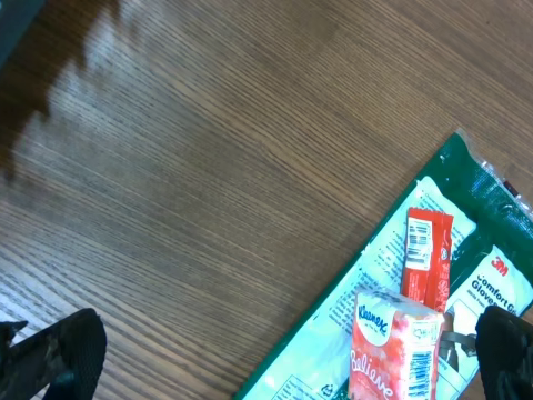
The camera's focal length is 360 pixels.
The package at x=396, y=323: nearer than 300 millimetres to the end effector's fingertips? Yes.
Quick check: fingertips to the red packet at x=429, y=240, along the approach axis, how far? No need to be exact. Approx. 5 inches.
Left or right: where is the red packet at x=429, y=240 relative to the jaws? Right.
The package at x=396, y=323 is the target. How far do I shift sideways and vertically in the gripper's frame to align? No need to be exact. 2 inches right, then 3 inches down.
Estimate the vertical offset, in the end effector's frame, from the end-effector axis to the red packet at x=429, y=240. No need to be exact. 2 inches down.
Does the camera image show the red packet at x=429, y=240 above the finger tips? Yes.
